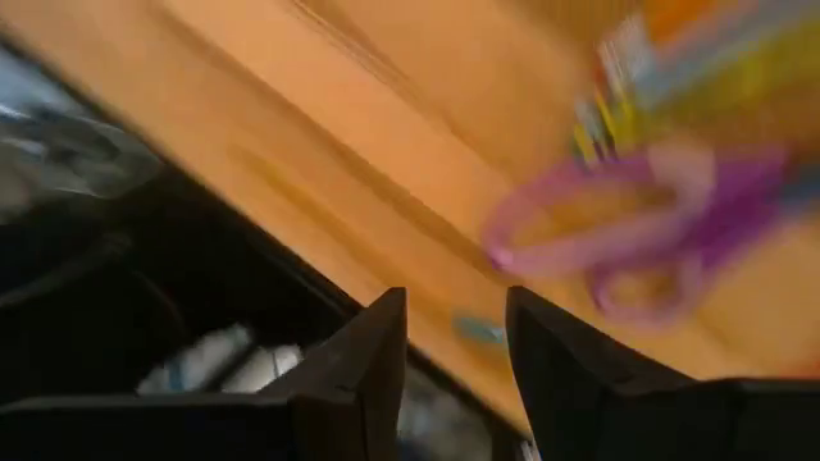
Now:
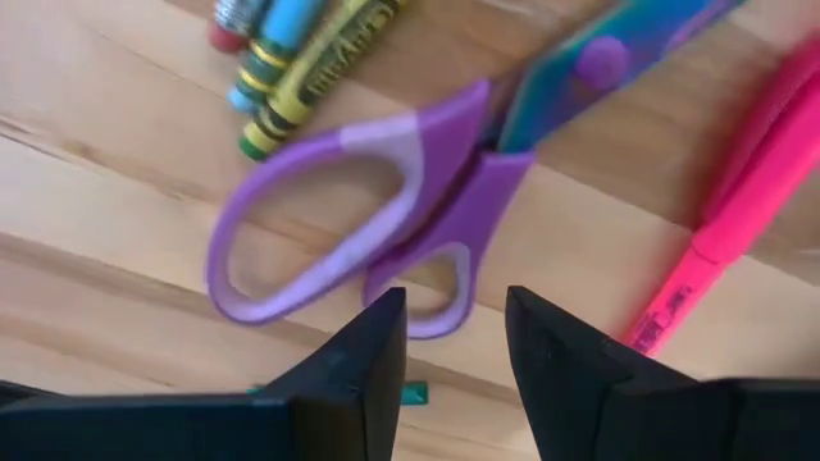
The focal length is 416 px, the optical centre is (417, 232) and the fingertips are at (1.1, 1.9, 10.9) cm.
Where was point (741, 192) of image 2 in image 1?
out of view
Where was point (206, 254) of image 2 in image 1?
[490, 212]
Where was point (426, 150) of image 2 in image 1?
[719, 179]
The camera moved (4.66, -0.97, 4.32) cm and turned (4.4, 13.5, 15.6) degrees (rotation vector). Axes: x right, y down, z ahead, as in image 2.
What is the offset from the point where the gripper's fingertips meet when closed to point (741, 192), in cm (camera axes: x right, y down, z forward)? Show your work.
Same point in image 1: out of view, so can't triangulate
Depth by eye ≈ 10.3 cm
Right of the camera = (x - centre x) · depth / focal length = (741 - 417) · 10.3 / 416 = 8.0 cm
Down from the camera = (y - centre y) · depth / focal length = (192 - 232) · 10.3 / 416 = -1.0 cm
Offset = (right, down, depth) - fingertips = (8.0, -1.0, 10.3) - (1.1, 1.9, 10.9) = (6.9, -2.9, -0.6) cm
Would the fingertips close on that exact spot? no
